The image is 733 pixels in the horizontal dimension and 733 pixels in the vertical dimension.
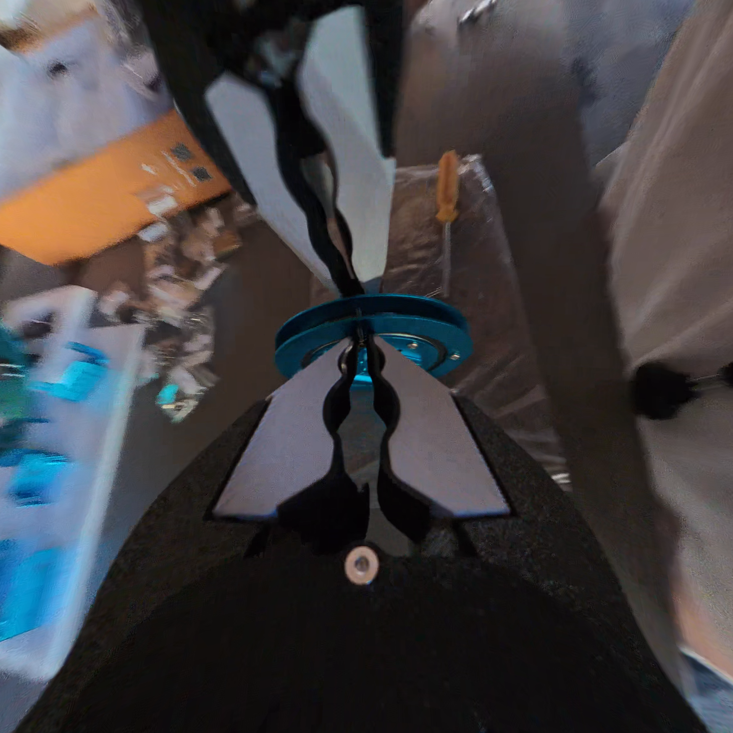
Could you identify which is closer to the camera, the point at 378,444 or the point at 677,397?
the point at 677,397

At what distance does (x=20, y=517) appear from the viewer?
30.4 centimetres

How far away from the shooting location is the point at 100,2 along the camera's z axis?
369 mm

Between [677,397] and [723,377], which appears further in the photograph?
[677,397]

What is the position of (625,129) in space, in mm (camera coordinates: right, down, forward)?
(925, -844, 1096)

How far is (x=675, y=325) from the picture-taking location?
161mm

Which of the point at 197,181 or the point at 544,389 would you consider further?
the point at 197,181

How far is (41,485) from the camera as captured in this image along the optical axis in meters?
0.305

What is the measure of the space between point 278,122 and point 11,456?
40.7 cm

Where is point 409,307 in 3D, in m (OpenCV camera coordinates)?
(0.020, -0.027, 0.140)

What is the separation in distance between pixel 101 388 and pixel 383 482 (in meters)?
0.378

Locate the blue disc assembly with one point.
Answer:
(370, 331)

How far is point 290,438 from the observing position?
80 mm

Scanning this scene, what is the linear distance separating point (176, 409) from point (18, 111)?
0.511m

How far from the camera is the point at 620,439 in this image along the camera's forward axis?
20.0 cm

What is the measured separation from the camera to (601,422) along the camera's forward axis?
0.205m

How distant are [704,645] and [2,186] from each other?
0.751 metres

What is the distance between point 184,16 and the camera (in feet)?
0.336
